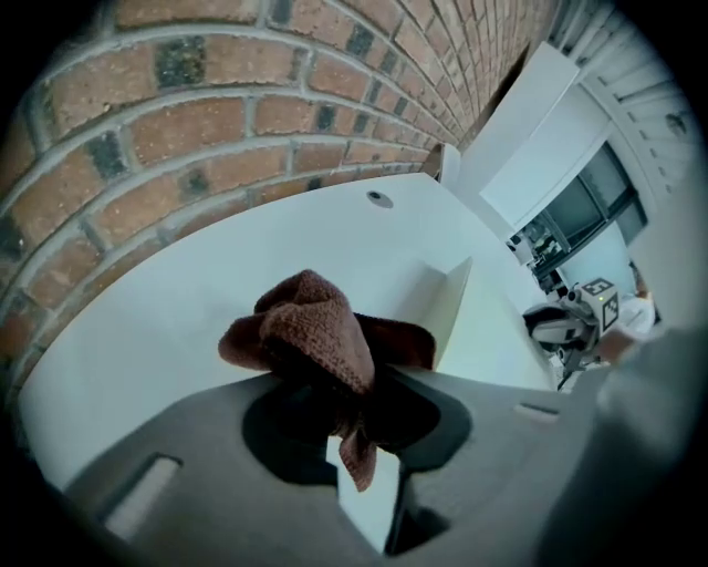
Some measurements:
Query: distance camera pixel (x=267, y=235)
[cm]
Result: About 18.5cm.
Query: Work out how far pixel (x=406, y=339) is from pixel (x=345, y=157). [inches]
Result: roughly 12.8in
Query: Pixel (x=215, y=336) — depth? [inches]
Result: The camera is 4.6in from pixel (x=215, y=336).
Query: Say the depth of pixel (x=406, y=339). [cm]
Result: Somewhere near 9.8cm.
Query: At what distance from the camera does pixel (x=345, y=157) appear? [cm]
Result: 27.6cm, roughly.
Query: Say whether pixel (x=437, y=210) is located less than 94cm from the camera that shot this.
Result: yes
